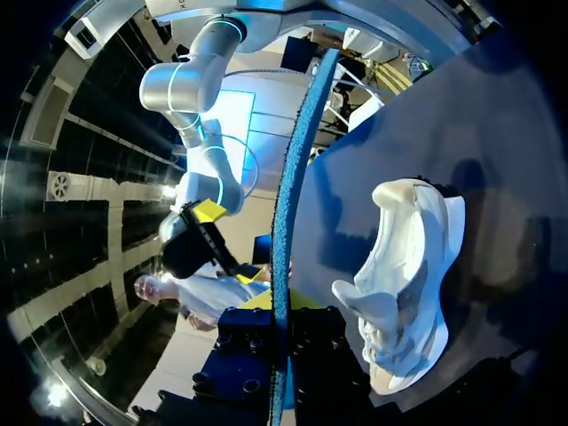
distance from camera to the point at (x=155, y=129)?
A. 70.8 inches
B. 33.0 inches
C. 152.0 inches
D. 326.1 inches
C

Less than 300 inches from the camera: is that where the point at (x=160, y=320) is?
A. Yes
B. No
A

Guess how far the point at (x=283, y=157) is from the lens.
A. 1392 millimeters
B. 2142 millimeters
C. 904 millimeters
B

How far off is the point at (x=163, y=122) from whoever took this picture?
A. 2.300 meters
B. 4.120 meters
B

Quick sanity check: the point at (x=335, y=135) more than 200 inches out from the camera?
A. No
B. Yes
A

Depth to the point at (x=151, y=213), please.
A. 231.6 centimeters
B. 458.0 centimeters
B

